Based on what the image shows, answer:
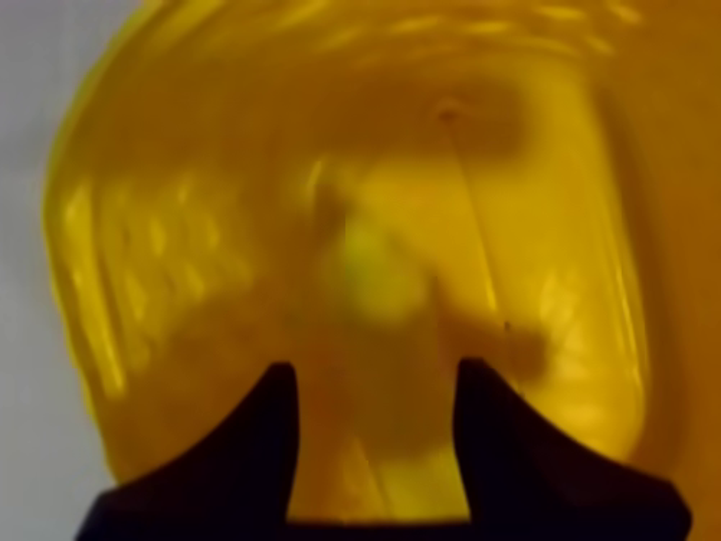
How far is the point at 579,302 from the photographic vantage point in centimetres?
19.4

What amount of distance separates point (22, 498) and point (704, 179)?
1.264 feet

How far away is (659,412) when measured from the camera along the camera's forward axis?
0.19 metres

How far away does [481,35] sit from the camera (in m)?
0.17

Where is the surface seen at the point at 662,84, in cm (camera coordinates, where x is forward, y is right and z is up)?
(14.3, 9.1, 5.6)

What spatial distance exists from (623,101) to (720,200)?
1.97 inches

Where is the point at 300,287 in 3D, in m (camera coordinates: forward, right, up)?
(0.193, -0.021, -0.006)

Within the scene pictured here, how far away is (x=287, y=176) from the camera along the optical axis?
18.8cm

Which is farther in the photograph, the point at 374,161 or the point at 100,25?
the point at 100,25

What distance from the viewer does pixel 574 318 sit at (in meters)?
0.20

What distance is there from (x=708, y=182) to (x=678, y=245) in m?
0.03

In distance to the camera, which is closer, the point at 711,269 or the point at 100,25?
the point at 711,269

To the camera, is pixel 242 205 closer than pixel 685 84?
No

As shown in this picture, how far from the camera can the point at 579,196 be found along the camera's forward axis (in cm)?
19.0

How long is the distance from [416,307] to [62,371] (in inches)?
7.54

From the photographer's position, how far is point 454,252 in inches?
7.68

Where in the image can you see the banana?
(372, 271)

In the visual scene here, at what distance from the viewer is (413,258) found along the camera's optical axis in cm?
19.5
